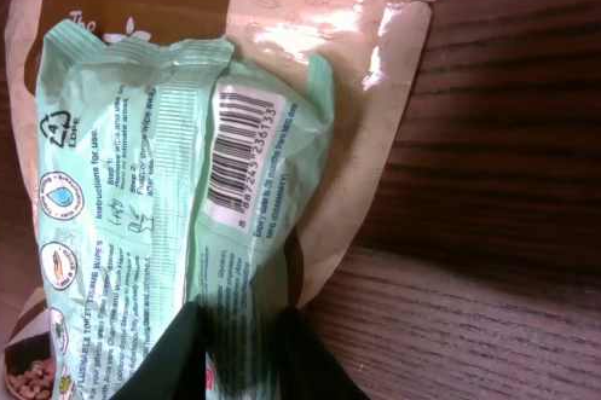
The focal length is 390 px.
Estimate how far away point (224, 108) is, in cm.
8.1
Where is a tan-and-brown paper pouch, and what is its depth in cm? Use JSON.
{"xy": [344, 11], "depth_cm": 8.4}
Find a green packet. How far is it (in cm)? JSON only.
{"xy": [185, 140], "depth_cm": 8.4}
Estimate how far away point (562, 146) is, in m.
0.077
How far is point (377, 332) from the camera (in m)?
0.115
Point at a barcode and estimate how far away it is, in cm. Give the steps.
Location: (247, 108)
Endpoints: (215, 219), (252, 88)
Size in pixels = √((252 − 215)² + (219 − 88)²) = 136 px
True size ≈ 2.8 cm
Depth = focal length × true size ÷ size in pixels = 390 × 2.8 ÷ 136 = 8.0 cm
